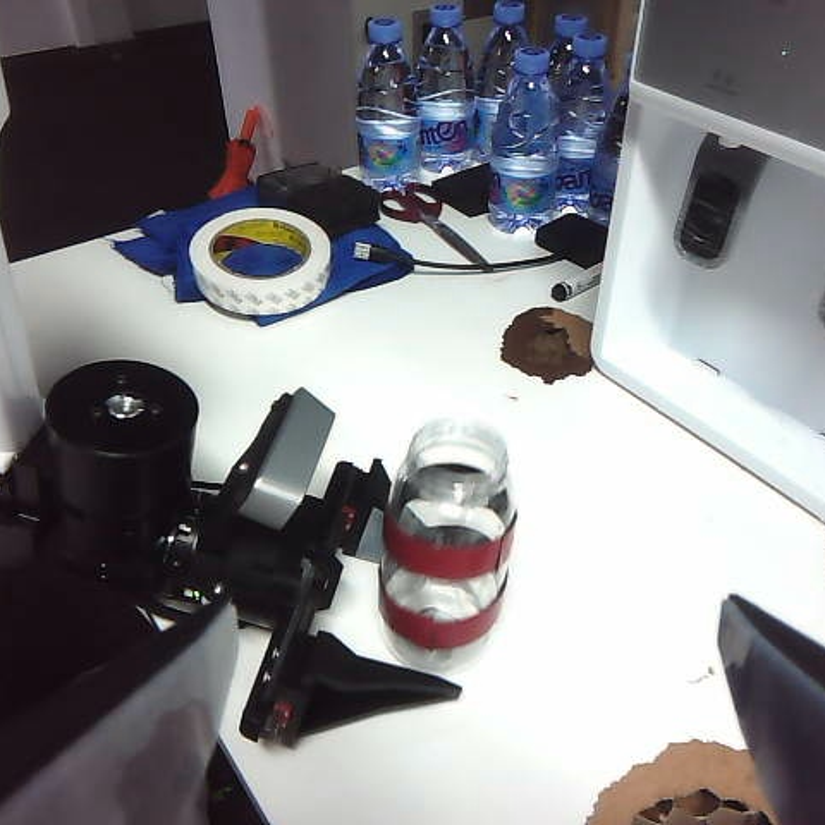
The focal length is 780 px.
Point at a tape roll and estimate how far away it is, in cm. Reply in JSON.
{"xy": [239, 293], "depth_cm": 62.8}
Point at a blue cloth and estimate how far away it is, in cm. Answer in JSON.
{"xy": [160, 250], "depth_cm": 72.1}
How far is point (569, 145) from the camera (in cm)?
79.4
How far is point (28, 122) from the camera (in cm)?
299.0
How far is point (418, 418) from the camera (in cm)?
57.4
